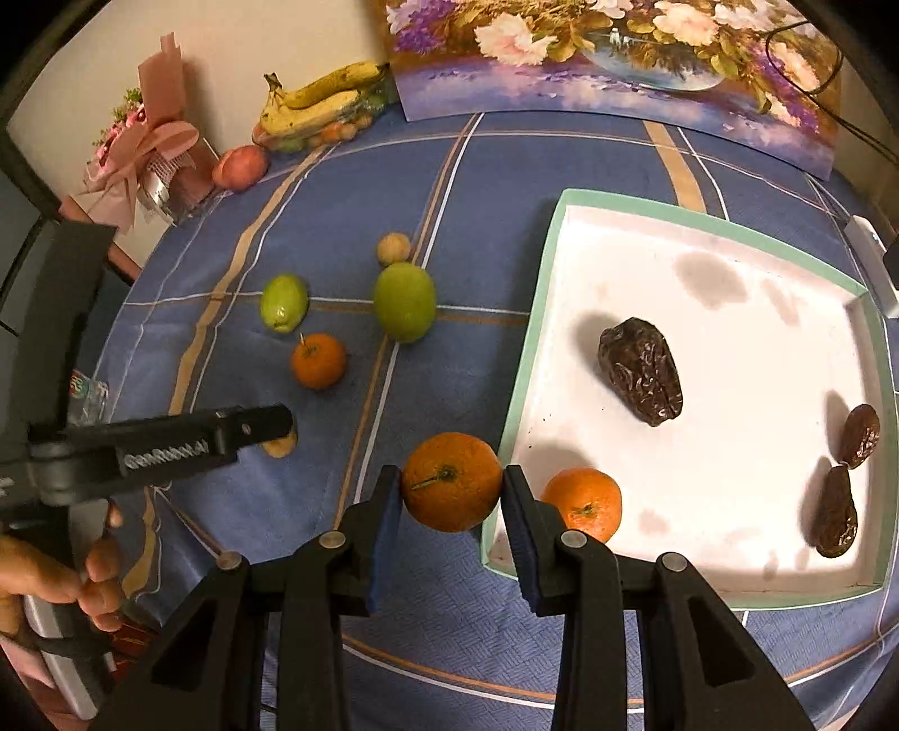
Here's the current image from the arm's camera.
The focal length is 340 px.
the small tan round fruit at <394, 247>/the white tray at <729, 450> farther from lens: small tan round fruit
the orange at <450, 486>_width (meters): 0.03
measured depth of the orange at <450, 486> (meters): 0.10
